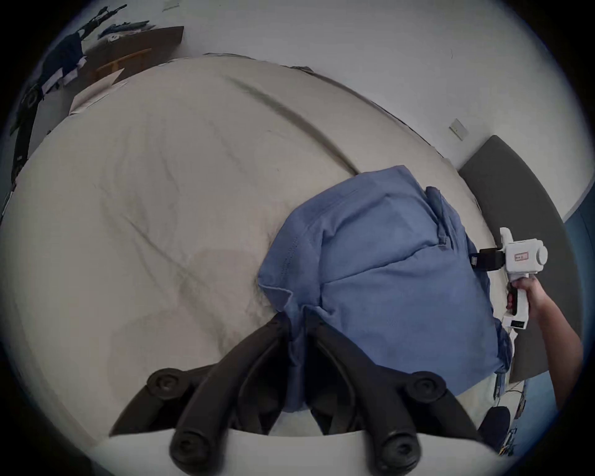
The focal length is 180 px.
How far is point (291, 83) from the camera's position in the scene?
0.442 metres

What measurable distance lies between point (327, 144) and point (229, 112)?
0.176m

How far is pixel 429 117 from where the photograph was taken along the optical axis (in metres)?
0.751

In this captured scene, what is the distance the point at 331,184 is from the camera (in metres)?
0.215

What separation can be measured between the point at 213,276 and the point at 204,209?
0.202 ft

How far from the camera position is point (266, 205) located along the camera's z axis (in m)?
0.166

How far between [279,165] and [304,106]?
26.1 cm

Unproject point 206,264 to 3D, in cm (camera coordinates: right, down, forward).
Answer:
(-7.1, 2.0, 12.5)

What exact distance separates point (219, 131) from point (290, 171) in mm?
121

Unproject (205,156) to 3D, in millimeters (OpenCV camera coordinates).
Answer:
(-106, -95, 172)

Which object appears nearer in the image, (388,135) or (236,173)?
(236,173)

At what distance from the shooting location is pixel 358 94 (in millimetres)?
772

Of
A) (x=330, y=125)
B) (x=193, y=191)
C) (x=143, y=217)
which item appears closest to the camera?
(x=143, y=217)

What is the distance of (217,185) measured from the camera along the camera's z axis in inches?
6.25

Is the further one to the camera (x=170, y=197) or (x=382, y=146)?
(x=382, y=146)

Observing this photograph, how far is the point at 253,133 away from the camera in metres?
0.219

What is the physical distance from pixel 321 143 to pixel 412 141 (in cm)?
63.7

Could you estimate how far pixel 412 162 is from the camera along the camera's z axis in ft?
1.330

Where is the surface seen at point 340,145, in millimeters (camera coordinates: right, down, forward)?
(75, -166, 281)

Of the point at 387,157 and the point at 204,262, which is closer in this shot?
the point at 204,262

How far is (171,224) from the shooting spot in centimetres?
12.6

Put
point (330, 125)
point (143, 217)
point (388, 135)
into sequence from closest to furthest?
point (143, 217), point (330, 125), point (388, 135)

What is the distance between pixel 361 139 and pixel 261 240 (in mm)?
341
